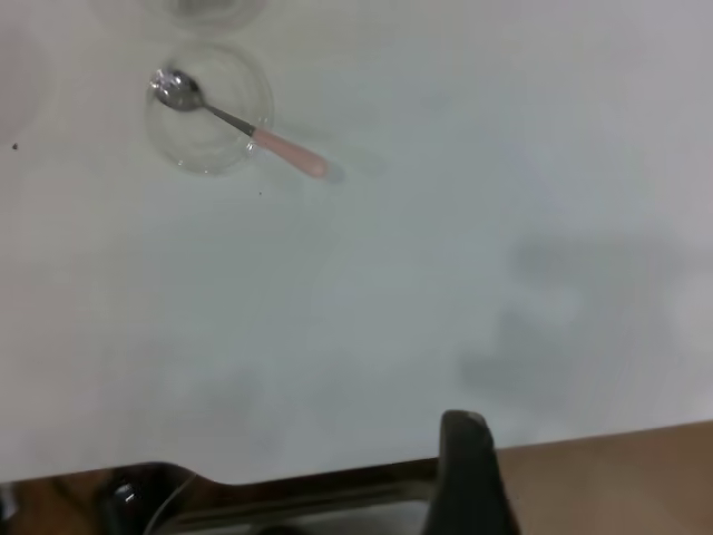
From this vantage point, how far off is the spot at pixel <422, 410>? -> ~0.460 metres
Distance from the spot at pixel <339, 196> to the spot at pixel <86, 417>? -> ~0.243 metres
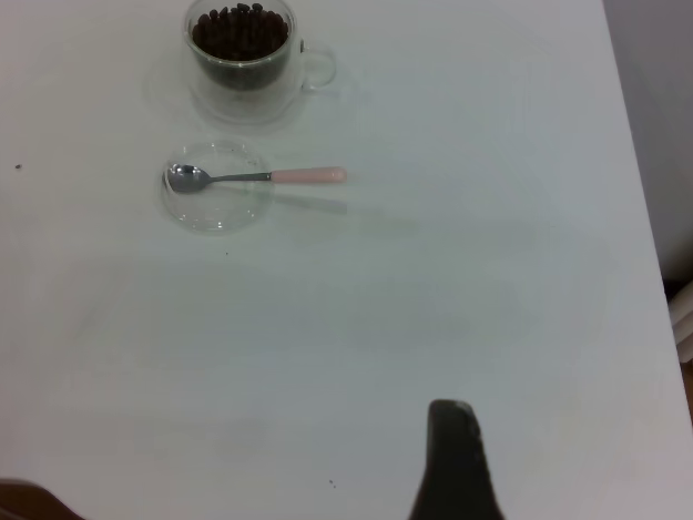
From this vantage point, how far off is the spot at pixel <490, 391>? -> ~0.477 metres
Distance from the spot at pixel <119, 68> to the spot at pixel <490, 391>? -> ~0.410 metres
